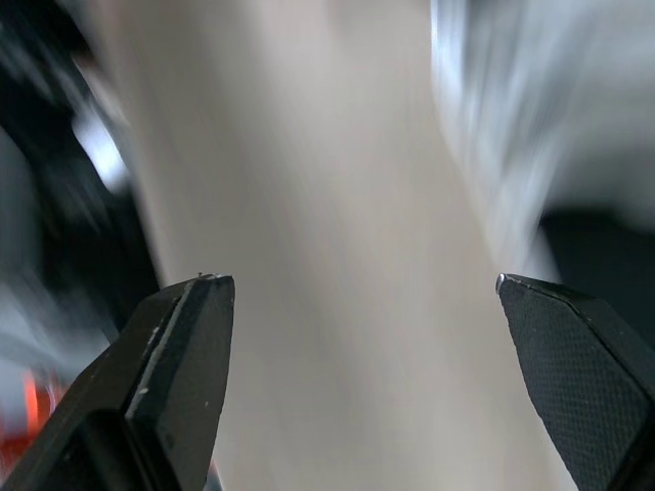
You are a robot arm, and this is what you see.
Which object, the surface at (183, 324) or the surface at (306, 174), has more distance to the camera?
It would be the surface at (306, 174).
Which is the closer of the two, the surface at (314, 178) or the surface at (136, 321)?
The surface at (136, 321) is closest.
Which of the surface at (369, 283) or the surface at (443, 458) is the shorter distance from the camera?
The surface at (443, 458), by the look of it.
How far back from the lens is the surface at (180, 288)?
It's 7.8 centimeters away.
